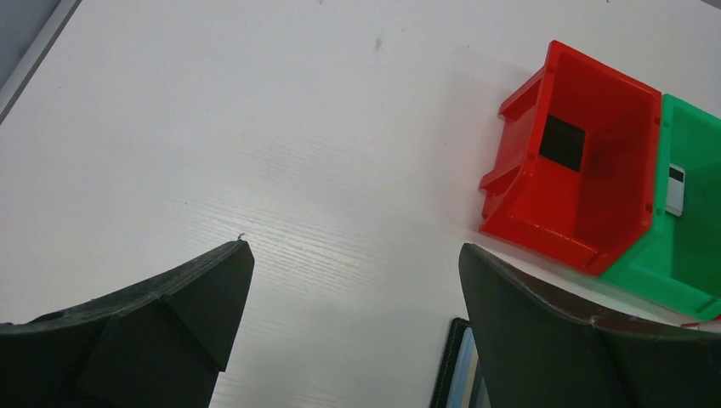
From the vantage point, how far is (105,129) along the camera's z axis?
305 millimetres

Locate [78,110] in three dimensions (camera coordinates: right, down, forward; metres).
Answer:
(-0.240, -0.081, 0.304)

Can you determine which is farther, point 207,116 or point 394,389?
point 207,116

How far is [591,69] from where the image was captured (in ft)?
1.10

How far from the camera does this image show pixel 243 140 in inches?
12.90

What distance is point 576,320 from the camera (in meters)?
0.07

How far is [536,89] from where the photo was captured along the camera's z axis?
13.09 inches

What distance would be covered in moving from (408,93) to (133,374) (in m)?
0.35

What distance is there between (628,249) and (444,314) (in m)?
0.17

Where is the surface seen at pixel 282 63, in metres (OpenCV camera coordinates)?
(-0.080, -0.140, 0.355)

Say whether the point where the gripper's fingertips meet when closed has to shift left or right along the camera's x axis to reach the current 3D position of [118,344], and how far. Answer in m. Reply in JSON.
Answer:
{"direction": "left", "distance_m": 0.043}

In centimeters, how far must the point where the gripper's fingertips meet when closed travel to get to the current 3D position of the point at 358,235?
17.8

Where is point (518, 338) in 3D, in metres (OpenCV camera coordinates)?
(0.037, 0.032, 0.089)

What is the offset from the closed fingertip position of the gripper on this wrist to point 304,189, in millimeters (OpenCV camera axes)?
(-49, -34, 179)

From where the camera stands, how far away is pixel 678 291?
0.33 metres

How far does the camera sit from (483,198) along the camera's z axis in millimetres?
363

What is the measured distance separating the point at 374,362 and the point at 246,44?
0.31m

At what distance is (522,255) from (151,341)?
0.34 m

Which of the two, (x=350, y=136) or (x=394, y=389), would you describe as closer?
(x=394, y=389)

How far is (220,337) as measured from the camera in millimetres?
119

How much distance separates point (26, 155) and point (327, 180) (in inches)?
9.39

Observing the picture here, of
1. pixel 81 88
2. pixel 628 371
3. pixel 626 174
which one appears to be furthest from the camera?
pixel 626 174

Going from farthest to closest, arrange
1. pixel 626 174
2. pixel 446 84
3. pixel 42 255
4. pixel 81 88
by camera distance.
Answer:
pixel 446 84 → pixel 626 174 → pixel 81 88 → pixel 42 255

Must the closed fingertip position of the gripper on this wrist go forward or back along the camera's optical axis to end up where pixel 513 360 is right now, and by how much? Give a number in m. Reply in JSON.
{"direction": "back", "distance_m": 0.057}

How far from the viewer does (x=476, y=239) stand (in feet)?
1.15

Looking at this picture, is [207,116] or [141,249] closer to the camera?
[141,249]

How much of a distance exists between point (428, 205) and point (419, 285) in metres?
0.07
